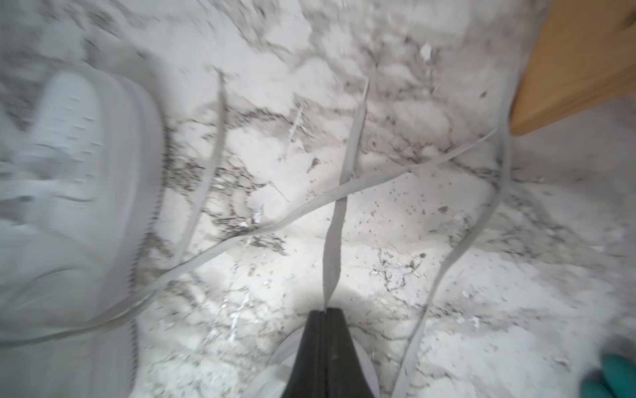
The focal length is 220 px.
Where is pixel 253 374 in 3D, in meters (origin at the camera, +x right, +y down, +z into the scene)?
(-0.055, 0.138, 0.186)

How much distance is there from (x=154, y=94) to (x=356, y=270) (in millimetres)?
229

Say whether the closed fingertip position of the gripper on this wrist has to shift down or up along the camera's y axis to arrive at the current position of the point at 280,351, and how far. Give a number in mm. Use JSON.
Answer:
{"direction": "down", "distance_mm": 65}

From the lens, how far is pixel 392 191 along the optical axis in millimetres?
174

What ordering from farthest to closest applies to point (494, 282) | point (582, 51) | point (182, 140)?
point (182, 140) > point (494, 282) > point (582, 51)

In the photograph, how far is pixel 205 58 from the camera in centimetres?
19.6

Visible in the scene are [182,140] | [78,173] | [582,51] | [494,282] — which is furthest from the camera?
[182,140]

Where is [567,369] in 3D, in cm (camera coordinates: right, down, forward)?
(17.5, 11.3, 15.6)

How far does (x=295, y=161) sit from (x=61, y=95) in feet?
0.535

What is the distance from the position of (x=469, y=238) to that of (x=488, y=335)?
6.7 cm

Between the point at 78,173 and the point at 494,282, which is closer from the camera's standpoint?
the point at 78,173

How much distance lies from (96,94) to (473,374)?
0.327m

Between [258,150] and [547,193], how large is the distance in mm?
220

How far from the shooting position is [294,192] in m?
0.184

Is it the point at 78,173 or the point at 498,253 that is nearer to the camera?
the point at 78,173

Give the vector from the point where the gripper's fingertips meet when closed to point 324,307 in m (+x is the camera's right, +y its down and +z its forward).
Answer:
(0.004, 0.030, 0.081)

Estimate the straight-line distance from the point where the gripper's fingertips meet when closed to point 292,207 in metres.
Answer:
0.101

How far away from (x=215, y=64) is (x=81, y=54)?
0.456ft

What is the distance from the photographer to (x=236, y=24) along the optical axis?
7.58 inches

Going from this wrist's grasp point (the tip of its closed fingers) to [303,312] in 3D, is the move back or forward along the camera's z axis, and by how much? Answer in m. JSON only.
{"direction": "forward", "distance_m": 0.086}

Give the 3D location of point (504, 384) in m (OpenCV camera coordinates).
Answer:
(0.135, 0.127, 0.161)

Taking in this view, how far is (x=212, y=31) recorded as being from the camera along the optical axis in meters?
0.195

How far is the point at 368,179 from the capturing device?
0.578 feet

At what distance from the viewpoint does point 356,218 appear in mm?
177

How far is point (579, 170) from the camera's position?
15.7 centimetres

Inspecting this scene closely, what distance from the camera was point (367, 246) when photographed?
0.576 ft
